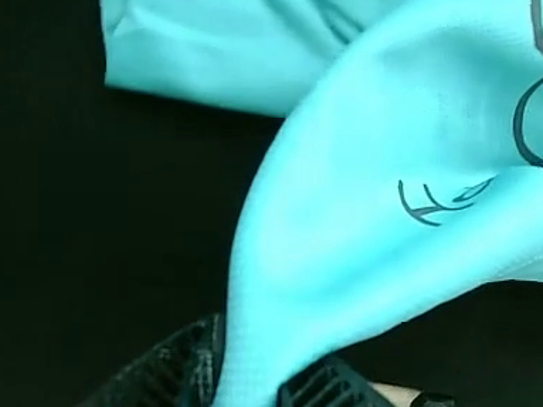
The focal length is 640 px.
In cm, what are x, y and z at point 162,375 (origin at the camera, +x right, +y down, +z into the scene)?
(-1.8, 2.9, 10.7)

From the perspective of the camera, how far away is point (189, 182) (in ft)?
0.798

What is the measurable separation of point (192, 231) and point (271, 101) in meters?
0.063

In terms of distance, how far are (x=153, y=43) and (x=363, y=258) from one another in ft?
0.404

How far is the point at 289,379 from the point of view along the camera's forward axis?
111mm

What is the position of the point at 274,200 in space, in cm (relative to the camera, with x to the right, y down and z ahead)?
(0.1, -0.1, 12.3)

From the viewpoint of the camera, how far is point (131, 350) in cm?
27.4

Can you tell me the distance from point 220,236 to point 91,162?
5.5 cm

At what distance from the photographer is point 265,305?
11.7cm

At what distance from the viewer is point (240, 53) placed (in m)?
0.216

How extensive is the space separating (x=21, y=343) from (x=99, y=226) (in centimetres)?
6.7

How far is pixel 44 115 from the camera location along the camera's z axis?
23.5 cm

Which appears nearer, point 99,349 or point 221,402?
point 221,402

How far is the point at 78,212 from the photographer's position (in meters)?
0.249

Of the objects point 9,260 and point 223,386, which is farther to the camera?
point 9,260

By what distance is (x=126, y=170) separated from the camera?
241mm

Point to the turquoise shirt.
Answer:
(495, 197)

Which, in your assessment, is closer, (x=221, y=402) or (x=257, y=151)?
(x=221, y=402)
